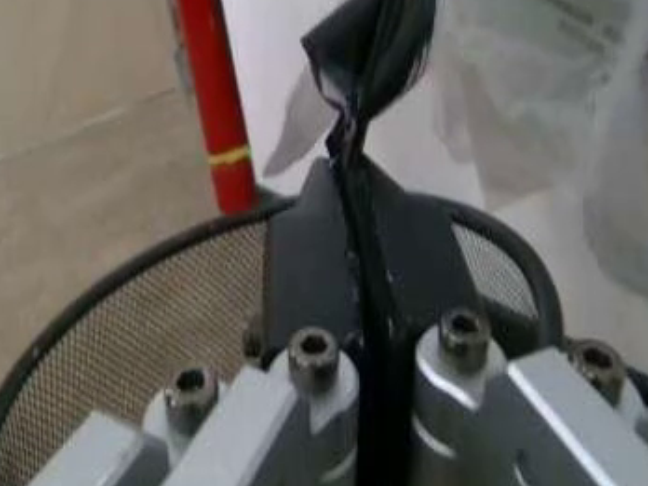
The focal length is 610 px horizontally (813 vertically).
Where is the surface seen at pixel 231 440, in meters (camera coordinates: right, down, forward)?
(-0.011, 0.018, 0.073)

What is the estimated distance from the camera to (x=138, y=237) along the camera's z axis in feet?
3.892

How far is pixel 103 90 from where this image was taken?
7.168ft

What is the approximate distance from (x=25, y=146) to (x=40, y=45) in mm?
278

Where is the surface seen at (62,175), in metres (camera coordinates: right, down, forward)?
(-0.767, -0.146, 1.712)

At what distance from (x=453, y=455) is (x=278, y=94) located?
869 millimetres

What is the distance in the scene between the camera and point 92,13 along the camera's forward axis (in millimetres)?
2106

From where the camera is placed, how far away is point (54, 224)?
4.519ft

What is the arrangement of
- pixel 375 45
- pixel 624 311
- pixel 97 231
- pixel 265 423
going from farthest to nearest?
pixel 97 231
pixel 624 311
pixel 375 45
pixel 265 423

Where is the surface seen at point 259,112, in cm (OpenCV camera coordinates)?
(-11.2, -16.6, 102.0)

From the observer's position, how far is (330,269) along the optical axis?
0.110 metres

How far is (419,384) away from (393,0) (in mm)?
67

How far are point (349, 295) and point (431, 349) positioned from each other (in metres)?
0.016

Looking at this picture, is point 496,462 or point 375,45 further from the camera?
point 375,45

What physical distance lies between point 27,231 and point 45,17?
925mm

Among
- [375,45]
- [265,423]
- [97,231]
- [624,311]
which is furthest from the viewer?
[97,231]

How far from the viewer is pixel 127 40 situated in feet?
7.184

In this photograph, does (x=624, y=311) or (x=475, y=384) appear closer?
(x=475, y=384)

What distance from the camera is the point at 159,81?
227.9 cm

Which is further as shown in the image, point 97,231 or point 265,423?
point 97,231

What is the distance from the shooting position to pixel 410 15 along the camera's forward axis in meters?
0.133

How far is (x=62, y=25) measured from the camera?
2065 mm

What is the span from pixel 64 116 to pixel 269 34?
151.5 cm
